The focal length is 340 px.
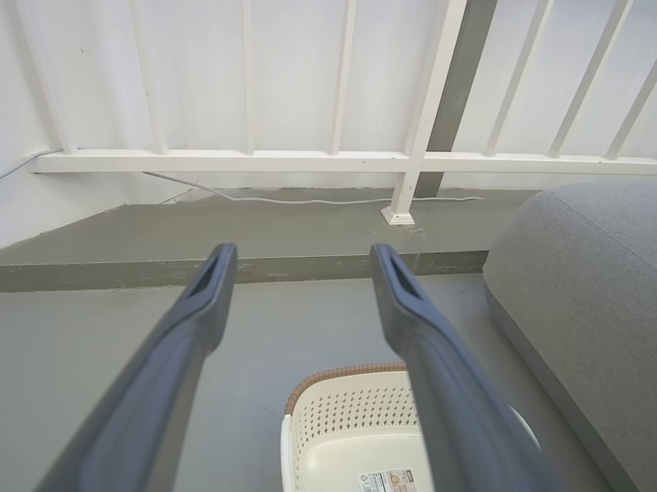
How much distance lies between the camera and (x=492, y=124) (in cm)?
103.2

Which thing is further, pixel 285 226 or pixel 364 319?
pixel 285 226

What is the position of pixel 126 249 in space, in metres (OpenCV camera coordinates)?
(-0.442, 0.007, 0.688)

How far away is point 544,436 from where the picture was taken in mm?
570

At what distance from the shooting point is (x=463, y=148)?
1.06 m

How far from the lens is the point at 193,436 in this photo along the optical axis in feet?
1.61

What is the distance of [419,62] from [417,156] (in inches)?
11.83

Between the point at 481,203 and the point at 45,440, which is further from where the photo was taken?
the point at 481,203

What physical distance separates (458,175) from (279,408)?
0.87 m

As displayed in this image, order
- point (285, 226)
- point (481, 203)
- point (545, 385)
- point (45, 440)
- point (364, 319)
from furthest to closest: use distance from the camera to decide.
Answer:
1. point (481, 203)
2. point (285, 226)
3. point (364, 319)
4. point (545, 385)
5. point (45, 440)

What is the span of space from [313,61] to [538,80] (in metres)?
0.65

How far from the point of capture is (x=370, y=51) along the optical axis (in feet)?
2.80

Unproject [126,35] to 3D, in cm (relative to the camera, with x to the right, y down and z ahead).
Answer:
(-43.3, -45.8, 65.2)

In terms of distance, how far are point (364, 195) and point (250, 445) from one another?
0.72 meters

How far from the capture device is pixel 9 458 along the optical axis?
41.9cm

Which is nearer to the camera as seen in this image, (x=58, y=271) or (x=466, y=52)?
(x=58, y=271)

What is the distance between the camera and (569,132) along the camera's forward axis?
854mm

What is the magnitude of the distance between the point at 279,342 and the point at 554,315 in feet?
1.49

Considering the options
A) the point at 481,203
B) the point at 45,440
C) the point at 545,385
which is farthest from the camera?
the point at 481,203

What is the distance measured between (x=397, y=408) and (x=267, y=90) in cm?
78.3

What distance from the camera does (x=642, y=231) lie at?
47.4cm

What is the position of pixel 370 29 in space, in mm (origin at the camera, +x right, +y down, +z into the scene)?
(105, -542, 822)

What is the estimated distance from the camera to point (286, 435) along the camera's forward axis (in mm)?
364
